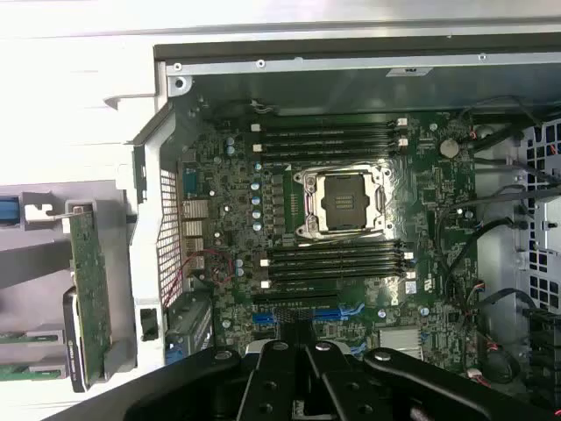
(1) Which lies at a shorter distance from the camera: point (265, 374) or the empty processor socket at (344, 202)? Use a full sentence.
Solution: When point (265, 374) and the empty processor socket at (344, 202) are compared by distance to the camera, the closer is point (265, 374).
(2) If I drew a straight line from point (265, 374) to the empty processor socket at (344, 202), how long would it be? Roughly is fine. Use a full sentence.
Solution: Taking depth into account, point (265, 374) and the empty processor socket at (344, 202) are 0.28 m apart.
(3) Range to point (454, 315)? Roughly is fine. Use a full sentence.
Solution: The estimated depth of point (454, 315) from the camera is 0.37 m.
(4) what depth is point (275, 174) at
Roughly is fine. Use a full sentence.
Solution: The camera is separated from point (275, 174) by 0.35 m.
